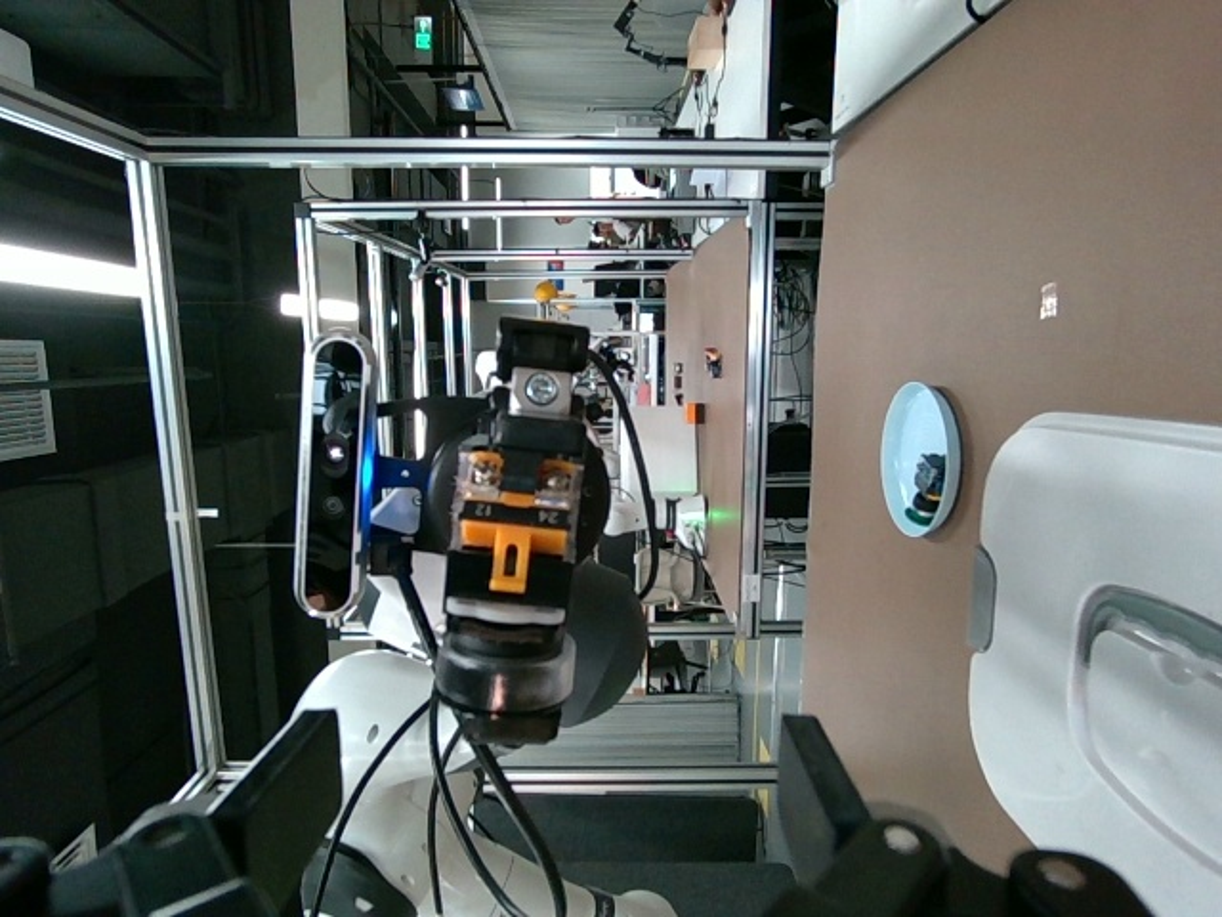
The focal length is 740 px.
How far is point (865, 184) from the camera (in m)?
1.07
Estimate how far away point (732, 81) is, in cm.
220.7
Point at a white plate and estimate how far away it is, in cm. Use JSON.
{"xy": [919, 428], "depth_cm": 84.5}
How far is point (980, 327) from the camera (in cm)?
75.2
